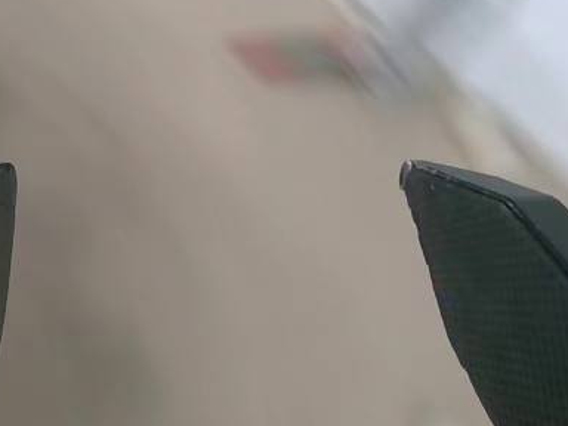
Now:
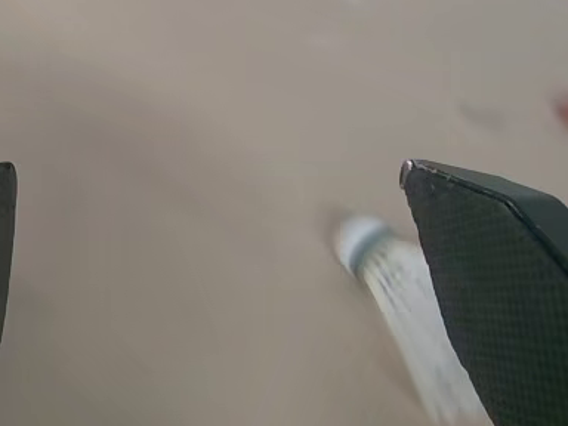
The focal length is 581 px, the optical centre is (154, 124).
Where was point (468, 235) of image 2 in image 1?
on the gripper
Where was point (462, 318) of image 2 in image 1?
on the gripper
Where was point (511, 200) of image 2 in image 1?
on the gripper
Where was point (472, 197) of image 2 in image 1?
on the gripper
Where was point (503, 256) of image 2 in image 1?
on the gripper
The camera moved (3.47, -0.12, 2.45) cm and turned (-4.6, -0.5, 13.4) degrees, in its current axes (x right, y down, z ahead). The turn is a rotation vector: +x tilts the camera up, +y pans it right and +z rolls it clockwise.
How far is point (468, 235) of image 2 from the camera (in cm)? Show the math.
In image 1: it moves with the camera, so can't triangulate
Depth by eye ~ 8.4 cm
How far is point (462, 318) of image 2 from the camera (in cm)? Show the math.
In image 1: it moves with the camera, so can't triangulate
Depth by eye ~ 8.5 cm
